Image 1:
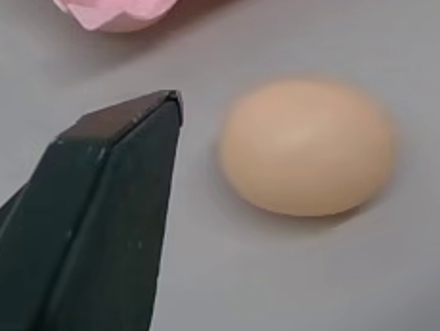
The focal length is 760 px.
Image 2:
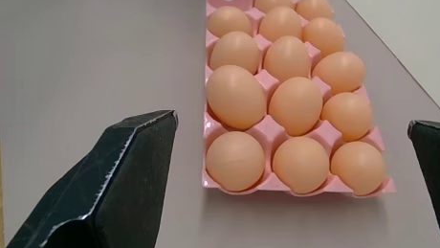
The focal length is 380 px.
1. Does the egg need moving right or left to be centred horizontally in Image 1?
left
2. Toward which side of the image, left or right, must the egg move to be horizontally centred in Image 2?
left
